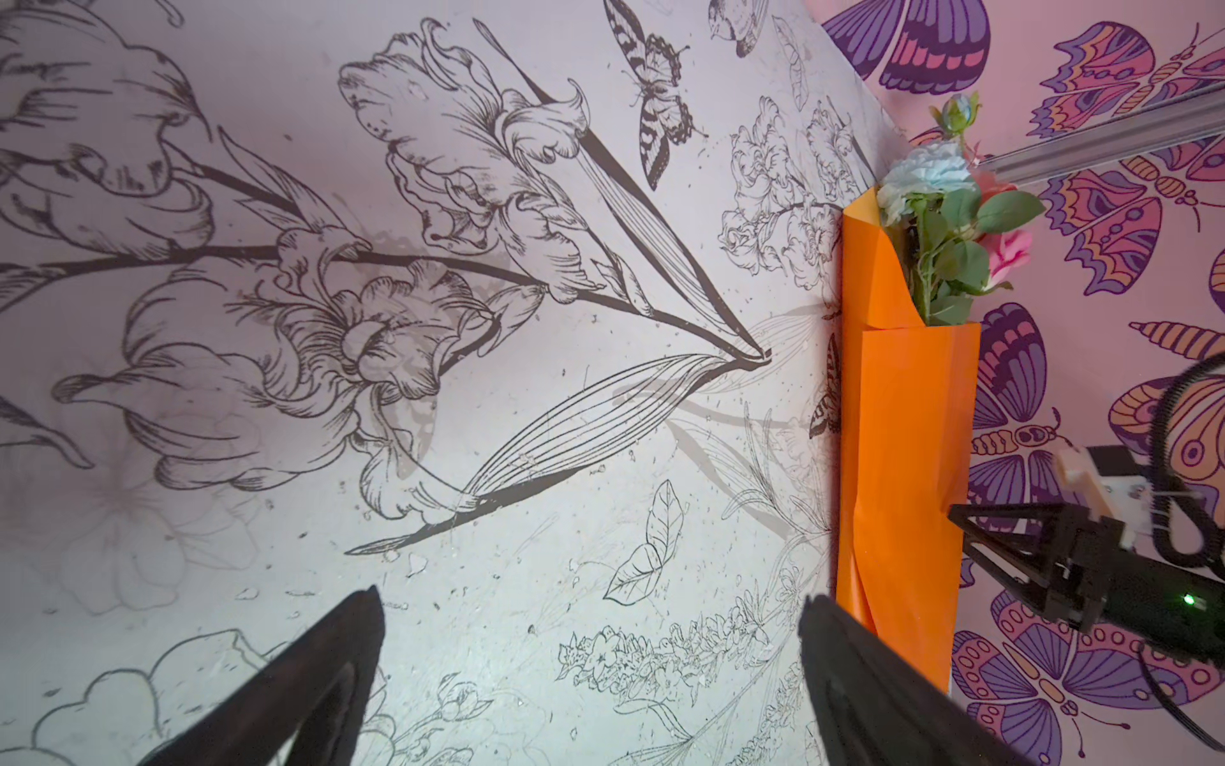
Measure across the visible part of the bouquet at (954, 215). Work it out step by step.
Physical span ≈ 15.1 cm
Endpoints: (915, 148), (997, 288)
Span in the image = √((997 − 915)² + (288 − 148)²) = 162 px
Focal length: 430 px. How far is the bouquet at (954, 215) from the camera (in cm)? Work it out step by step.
Distance from the camera = focal length × physical span / span in the image = 430 × 15.1 / 162 = 40.1 cm
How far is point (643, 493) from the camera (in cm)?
22.6
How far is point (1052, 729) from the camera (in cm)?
52.3
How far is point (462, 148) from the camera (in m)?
0.171
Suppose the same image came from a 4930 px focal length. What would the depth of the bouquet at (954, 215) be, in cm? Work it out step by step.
Distance from the camera = focal length × physical span / span in the image = 4930 × 15.1 / 162 = 459.5 cm
